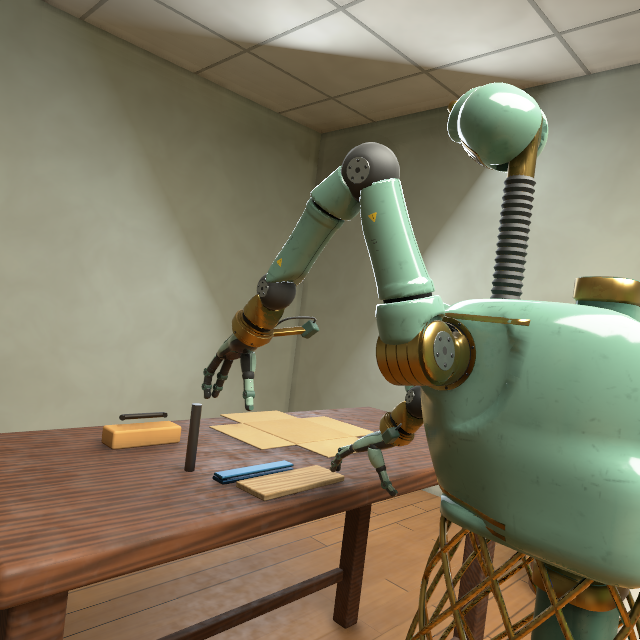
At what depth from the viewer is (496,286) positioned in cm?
75.5

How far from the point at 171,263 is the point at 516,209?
3210 mm

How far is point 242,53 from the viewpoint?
10.691 ft

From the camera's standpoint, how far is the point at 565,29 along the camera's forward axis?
260.7 centimetres

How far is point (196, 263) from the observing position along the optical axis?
12.447 ft

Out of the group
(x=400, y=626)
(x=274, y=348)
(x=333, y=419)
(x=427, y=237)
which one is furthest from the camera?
(x=274, y=348)

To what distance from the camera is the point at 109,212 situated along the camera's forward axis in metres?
3.31

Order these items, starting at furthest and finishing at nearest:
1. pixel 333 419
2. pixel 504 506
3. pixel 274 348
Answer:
pixel 274 348, pixel 333 419, pixel 504 506

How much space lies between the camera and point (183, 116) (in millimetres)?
3610

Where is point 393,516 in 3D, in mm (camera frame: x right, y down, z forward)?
(431, 1152, 3033)

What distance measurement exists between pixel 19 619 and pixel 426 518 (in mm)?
2754

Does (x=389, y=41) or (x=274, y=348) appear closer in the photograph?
(x=389, y=41)

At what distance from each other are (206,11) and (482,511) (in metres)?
3.04

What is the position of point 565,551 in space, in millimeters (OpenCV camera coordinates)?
(267, 252, 563)

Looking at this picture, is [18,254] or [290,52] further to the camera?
[290,52]

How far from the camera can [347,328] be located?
417.0cm

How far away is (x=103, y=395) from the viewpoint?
133.76 inches

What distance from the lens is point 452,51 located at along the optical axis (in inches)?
115.84

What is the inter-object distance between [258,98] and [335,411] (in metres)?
2.98

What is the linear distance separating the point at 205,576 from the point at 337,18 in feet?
9.15

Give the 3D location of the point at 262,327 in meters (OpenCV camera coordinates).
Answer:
(-0.083, 0.011, 0.744)

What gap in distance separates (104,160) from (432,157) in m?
2.22

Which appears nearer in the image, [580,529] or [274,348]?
[580,529]
